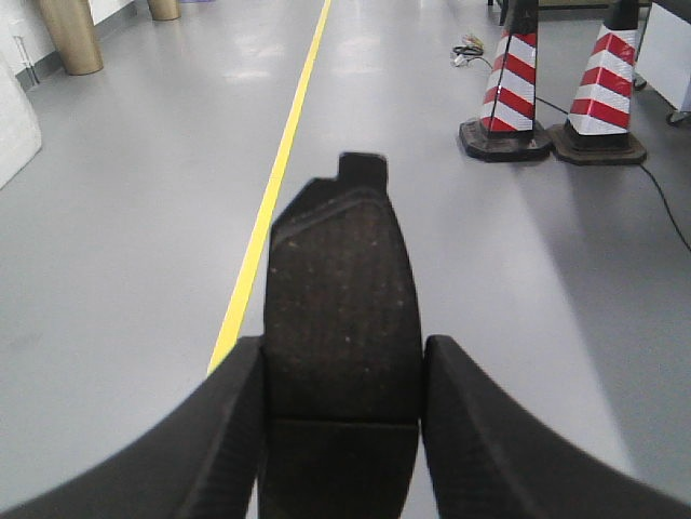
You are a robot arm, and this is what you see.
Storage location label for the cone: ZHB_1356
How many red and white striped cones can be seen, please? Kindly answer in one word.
Two
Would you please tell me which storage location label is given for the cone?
ZHB_1356
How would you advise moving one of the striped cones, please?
Lift it upright, minding the cable
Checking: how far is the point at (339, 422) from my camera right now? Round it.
roughly 12 centimetres
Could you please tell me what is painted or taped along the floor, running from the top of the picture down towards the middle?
A yellow line
